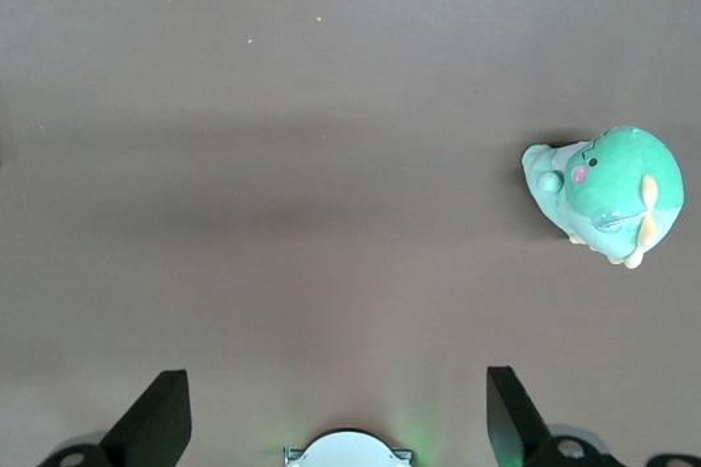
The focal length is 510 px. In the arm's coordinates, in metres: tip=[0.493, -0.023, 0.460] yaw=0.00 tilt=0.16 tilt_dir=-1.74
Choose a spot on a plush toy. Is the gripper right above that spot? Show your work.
Plush toy: pixel (608, 190)
Going straight down, the gripper lands at: (369, 139)
Offset right in the image ≈ 0.217 m
Offset up in the image ≈ -0.020 m
Image right, in the arm's axes = (cos(yaw), sin(yaw)) = (cos(0.00), sin(0.00)) = (1.000, 0.000)
Image up, in the arm's axes = (-sin(yaw), cos(yaw)) = (0.000, 1.000)
Move = offset right × image right + offset up × image up = 0.217 × (1.000, 0.000) + (-0.020) × (0.000, 1.000) = (0.217, -0.020) m
Goal = tip + move = (0.493, -0.023) + (0.217, -0.020) = (0.710, -0.043) m
Distance to move = √(0.217² + (-0.020)²) = 0.218 m
Lined up (within 0.02 m)? 0.218 ≥ 0.02, so no
